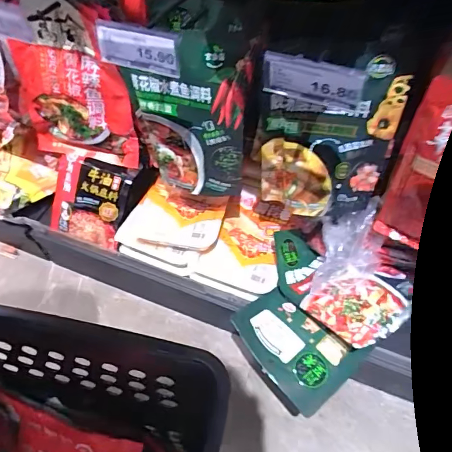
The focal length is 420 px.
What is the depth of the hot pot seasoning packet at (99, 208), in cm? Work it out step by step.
Opposite edges: (100, 160), (77, 238)
Real size ≈ 15.6 cm
Size in pixels = sqrt((100 - 77)^2 + (238 - 160)^2) = 81 px
Depth = focal length * real size / size in pixels = 420 * 15.6 / 81 = 80.9 cm
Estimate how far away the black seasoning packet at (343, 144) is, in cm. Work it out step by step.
Opposite edges: (332, 63), (332, 216)
Real size ≈ 22.3 cm
Size in pixels = 216 - 63 = 153 px
Depth = focal length * real size / size in pixels = 420 * 22.3 / 153 = 61.2 cm
